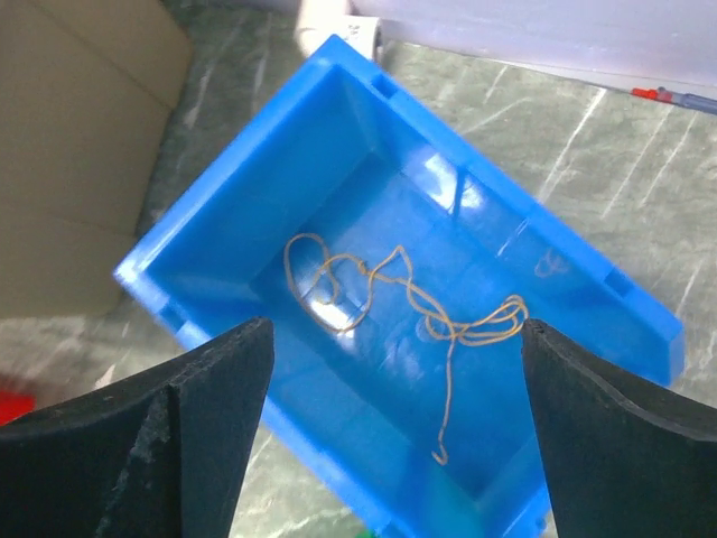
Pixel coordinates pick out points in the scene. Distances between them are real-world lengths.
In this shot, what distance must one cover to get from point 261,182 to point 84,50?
0.370 ft

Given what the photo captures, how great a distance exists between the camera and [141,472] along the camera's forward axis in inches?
3.25

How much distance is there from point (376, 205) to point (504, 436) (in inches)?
6.69

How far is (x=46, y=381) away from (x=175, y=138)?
190 millimetres

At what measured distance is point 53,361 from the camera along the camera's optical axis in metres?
0.36

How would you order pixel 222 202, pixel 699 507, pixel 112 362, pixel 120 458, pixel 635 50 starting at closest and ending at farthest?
pixel 699 507 < pixel 120 458 < pixel 222 202 < pixel 635 50 < pixel 112 362

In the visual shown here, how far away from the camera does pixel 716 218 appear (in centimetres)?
29.2

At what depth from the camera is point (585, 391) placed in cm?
8.8

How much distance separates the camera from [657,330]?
7.54 inches

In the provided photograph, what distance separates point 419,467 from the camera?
0.899ft

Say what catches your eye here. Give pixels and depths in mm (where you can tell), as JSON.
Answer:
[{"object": "blue bin", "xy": [210, 241], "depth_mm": 256}, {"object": "pale tan wire", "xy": [410, 285]}]

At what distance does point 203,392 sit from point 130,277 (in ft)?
0.48

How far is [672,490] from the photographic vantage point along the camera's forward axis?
5.8 cm

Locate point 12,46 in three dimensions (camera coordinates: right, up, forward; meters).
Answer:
(-0.144, 0.094, 0.220)

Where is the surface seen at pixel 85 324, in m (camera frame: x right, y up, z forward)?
(-0.187, -0.038, 0.358)

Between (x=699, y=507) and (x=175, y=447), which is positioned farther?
(x=175, y=447)

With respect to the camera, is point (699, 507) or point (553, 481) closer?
point (699, 507)

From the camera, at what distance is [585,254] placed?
0.651 ft
